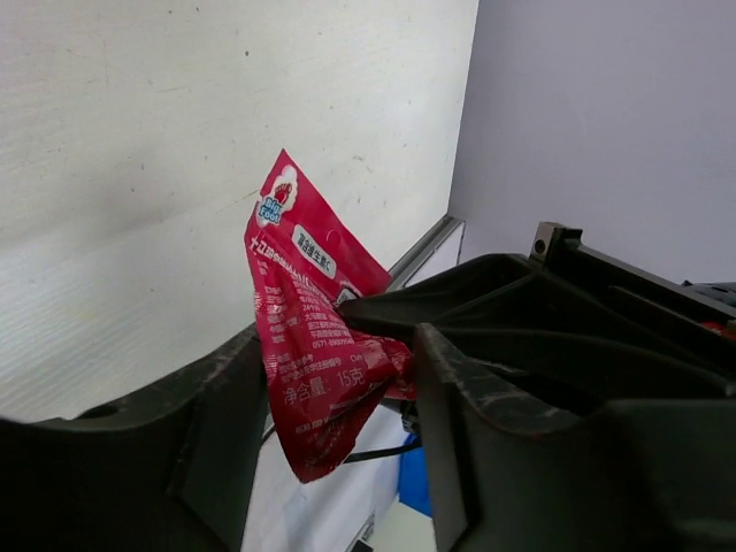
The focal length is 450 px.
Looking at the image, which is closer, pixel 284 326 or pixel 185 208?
pixel 284 326

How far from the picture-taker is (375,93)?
33.4 centimetres

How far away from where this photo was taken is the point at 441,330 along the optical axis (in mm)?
151

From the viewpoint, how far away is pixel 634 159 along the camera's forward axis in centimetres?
50.6

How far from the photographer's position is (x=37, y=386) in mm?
178

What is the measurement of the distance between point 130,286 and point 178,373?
0.402 feet

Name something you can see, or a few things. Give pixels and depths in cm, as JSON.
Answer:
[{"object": "small red candy packet", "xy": [301, 311], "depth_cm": 13.3}]

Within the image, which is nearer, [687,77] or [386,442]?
[687,77]

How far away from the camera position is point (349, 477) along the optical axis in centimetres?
60.9

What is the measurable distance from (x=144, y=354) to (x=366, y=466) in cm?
52.3

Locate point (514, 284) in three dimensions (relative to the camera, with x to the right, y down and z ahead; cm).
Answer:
(5.8, 0.2, 16.7)

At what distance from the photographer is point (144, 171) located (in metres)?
0.189

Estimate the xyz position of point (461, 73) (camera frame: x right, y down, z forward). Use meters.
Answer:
(0.108, -0.219, 0.475)

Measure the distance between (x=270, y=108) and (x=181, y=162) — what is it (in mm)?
65

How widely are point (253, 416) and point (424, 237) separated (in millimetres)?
484

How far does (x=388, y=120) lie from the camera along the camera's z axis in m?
0.366

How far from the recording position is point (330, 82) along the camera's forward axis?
282 mm

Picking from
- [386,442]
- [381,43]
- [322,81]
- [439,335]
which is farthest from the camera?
[386,442]
